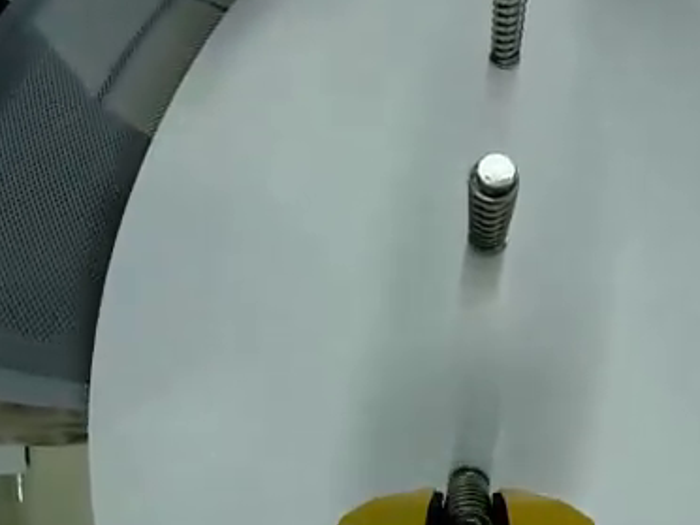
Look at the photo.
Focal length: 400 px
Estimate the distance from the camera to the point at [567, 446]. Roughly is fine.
5 inches
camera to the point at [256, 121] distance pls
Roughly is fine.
9 inches
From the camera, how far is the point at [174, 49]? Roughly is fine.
12 inches
